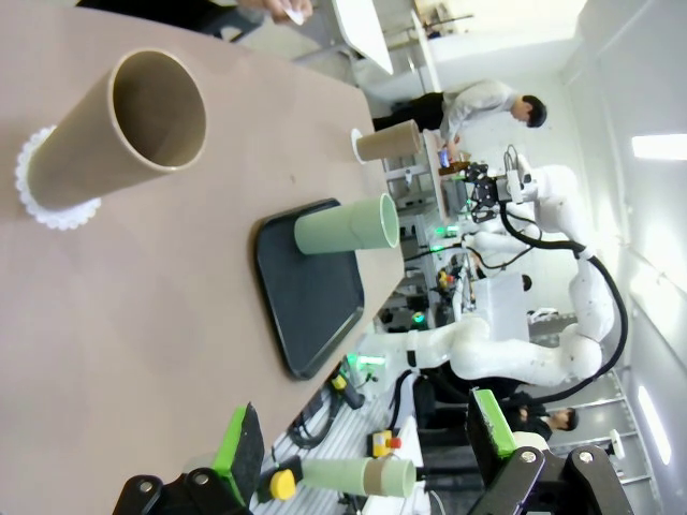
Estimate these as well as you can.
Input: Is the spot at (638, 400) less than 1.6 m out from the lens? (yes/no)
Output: No.
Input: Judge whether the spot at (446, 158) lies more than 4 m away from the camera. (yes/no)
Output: No.
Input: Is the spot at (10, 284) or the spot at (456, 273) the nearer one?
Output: spot at (10, 284)
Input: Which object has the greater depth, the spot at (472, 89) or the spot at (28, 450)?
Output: spot at (472, 89)
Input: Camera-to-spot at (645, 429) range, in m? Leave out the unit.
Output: 2.76
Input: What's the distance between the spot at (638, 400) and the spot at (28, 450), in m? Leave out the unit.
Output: 4.58
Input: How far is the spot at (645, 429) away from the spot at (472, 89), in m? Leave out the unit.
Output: 3.54
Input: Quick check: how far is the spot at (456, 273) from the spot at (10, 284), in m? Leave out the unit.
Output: 2.82
